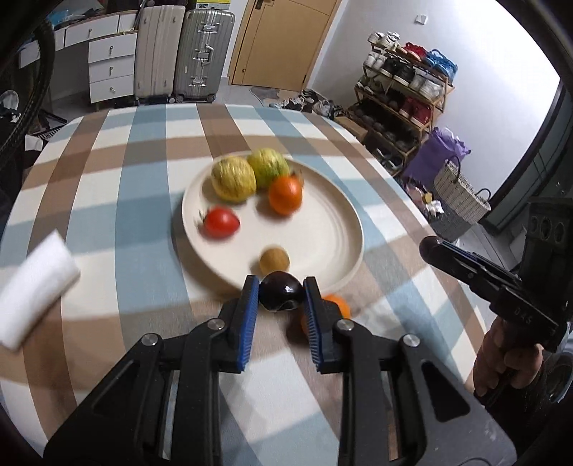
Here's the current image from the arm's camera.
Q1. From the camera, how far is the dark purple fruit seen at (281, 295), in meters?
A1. 0.120 meters.

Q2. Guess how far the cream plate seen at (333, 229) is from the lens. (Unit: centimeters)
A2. 28.6 centimeters.

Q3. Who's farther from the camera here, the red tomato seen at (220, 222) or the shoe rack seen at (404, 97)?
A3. The shoe rack.

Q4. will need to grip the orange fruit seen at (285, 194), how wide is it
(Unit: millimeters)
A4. 42 millimeters.

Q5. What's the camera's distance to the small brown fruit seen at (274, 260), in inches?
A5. 8.0 inches.

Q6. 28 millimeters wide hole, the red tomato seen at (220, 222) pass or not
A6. No.

